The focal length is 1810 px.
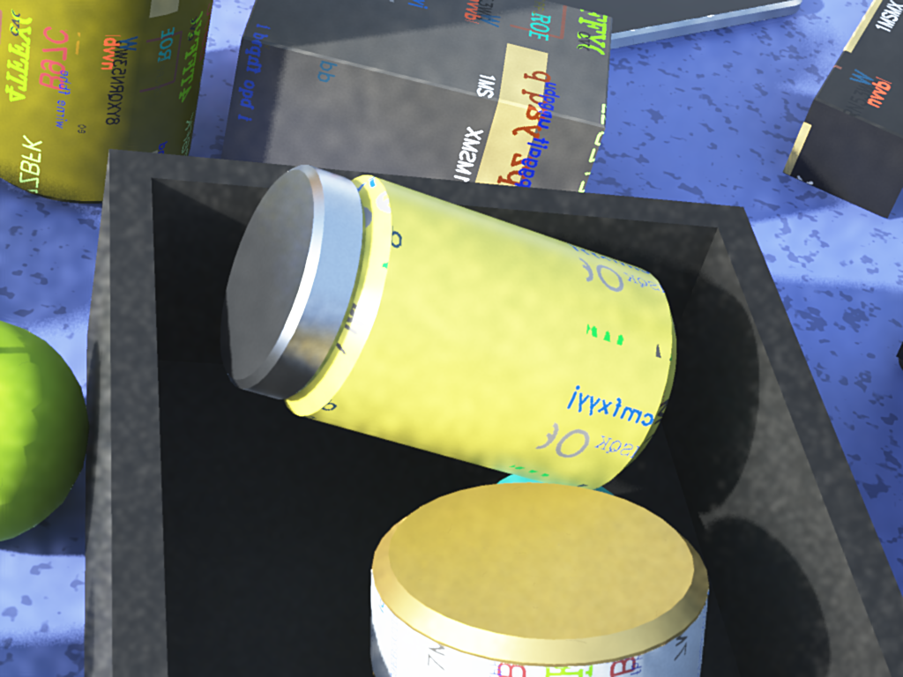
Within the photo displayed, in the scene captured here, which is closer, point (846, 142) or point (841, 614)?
point (841, 614)

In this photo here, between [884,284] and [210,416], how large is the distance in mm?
280

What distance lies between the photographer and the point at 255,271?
49.2 centimetres

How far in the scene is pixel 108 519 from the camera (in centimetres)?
43.2

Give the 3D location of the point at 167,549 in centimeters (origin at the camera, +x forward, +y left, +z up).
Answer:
(51.5, 8.1, -6.0)

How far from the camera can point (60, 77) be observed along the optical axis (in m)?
0.58

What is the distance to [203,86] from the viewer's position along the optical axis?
2.269 ft

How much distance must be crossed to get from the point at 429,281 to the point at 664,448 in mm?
154

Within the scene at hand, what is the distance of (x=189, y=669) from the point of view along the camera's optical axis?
486 mm

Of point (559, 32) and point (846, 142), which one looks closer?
point (559, 32)

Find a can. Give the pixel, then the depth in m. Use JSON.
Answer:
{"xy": [536, 588], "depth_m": 0.442}

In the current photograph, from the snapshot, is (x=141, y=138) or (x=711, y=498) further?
(x=141, y=138)

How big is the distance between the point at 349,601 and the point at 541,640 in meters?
0.11

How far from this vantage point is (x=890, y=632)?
0.45 metres

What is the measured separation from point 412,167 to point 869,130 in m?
0.19

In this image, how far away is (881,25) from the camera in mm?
768

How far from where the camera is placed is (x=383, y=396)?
1.554ft

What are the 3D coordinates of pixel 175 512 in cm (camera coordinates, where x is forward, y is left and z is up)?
(52.6, 8.0, -5.1)
